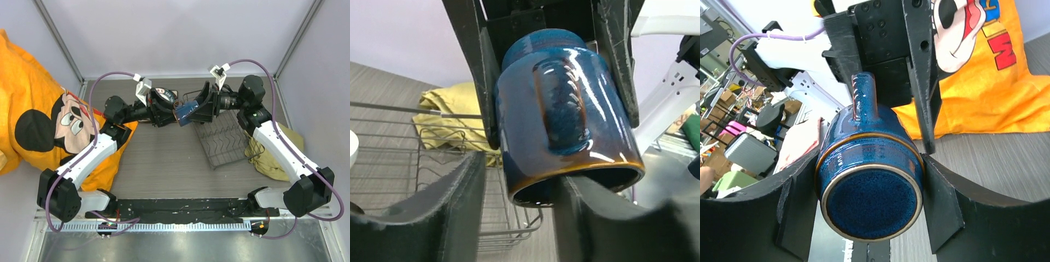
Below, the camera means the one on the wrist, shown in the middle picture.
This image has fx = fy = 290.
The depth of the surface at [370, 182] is 19.7 inches.
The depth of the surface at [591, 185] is 3.8 inches.
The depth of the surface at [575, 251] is 3.3 inches.
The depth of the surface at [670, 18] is 12.6 inches.
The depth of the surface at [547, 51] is 5.2 inches.
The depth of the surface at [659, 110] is 18.2 inches.
